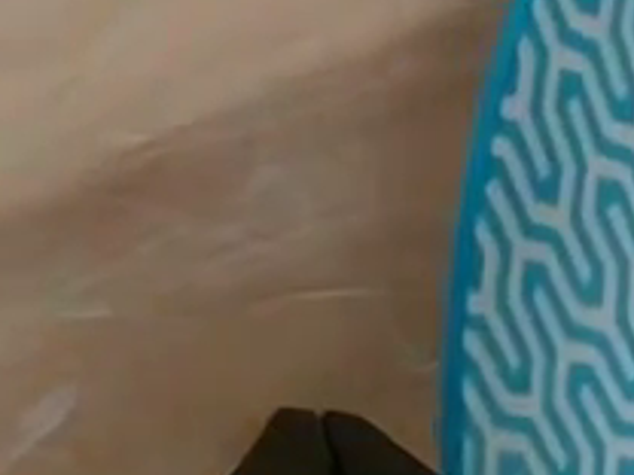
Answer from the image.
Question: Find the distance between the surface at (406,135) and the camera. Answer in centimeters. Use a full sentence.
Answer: Along the camera's viewing axis, the surface at (406,135) is 10.8 cm out.

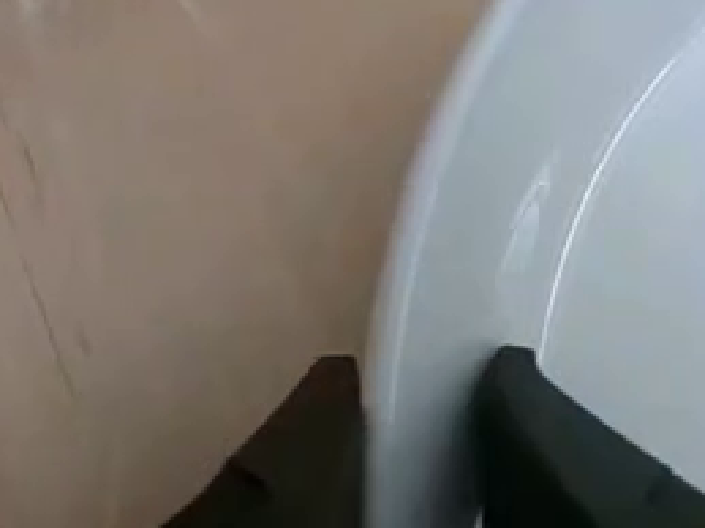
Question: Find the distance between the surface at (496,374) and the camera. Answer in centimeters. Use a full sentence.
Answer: Along the camera's viewing axis, the surface at (496,374) is 9.8 cm out.

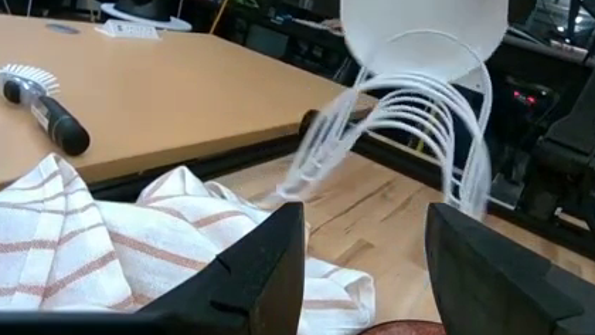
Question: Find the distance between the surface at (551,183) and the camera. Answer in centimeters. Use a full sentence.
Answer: Along the camera's viewing axis, the surface at (551,183) is 69.6 cm out.

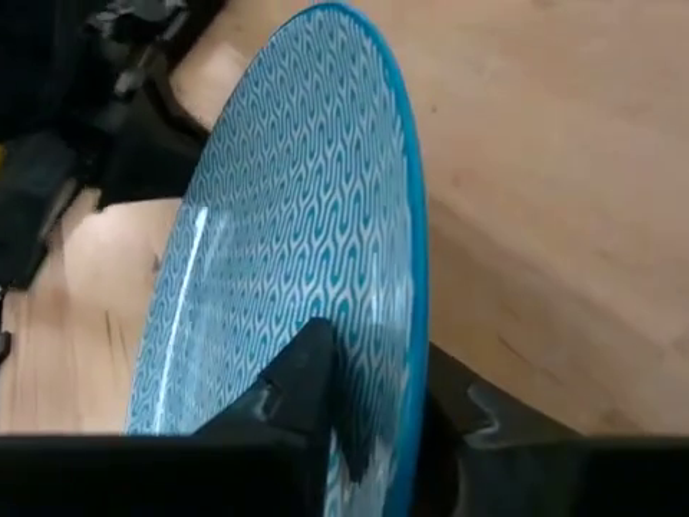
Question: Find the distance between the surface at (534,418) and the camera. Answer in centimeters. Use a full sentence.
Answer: Along the camera's viewing axis, the surface at (534,418) is 6.3 cm out.

